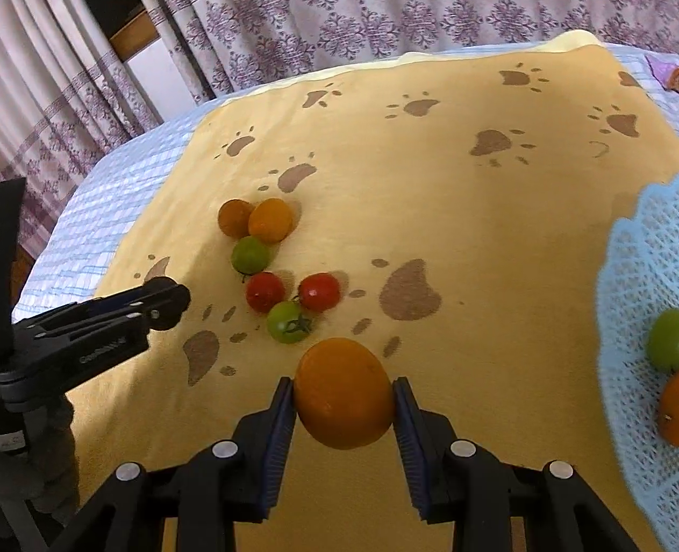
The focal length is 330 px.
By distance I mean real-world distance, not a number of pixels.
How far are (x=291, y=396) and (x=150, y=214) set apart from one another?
0.39m

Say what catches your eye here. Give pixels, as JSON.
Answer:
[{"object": "green fruit", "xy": [674, 340]}]

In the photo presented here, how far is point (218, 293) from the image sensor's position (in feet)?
0.84

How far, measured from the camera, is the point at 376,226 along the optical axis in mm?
242

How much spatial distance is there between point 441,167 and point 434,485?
0.799 ft

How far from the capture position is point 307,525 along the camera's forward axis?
0.13 m

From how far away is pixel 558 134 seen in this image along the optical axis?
0.755 ft

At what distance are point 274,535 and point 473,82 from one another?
18.07 inches

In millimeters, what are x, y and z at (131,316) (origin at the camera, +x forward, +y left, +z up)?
(135, 100, -17)

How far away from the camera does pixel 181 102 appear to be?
2.959ft

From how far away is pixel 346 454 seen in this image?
0.499 ft

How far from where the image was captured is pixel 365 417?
0.10m

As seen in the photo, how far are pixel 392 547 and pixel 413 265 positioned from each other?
0.538 feet

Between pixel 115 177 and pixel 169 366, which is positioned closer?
pixel 169 366

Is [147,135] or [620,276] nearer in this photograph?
[620,276]

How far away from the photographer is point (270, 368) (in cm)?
20.2

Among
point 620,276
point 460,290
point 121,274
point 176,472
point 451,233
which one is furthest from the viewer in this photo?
point 121,274

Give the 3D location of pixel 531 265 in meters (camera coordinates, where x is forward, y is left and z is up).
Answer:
(0.175, -0.116, 0.008)
